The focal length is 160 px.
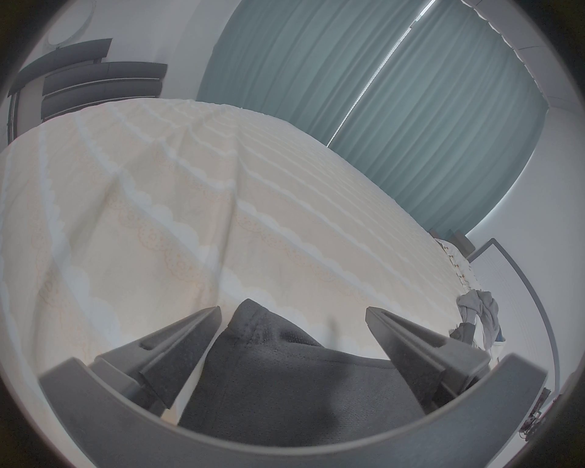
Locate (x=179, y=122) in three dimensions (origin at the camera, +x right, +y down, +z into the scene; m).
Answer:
(-0.217, -0.218, 0.224)

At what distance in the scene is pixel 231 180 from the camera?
6.59 inches

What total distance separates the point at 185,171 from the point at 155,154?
0.049 m

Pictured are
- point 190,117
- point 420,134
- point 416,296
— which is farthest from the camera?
point 420,134

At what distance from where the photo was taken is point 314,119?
1.148m

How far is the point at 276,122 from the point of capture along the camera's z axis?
0.683 metres

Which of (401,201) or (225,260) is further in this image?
(401,201)

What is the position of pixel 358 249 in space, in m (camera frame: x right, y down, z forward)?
(0.099, 0.023, 0.220)

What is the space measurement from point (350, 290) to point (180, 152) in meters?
0.269

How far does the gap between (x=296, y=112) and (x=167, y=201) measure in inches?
58.18

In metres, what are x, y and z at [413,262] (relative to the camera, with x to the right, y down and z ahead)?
(0.299, 0.069, 0.325)

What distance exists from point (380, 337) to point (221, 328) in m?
0.093

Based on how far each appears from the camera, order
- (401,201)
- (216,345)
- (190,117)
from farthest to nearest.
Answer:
(401,201) → (190,117) → (216,345)

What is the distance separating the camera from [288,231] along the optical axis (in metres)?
0.169

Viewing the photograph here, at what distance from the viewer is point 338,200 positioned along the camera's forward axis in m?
0.311

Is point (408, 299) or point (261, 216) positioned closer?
point (261, 216)

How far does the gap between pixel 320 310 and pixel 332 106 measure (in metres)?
1.475

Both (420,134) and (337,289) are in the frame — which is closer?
(337,289)

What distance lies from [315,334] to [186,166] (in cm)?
21.6

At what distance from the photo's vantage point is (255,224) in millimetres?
151

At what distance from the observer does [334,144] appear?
120.6 centimetres

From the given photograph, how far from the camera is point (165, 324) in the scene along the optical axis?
65 millimetres

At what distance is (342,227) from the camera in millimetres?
239
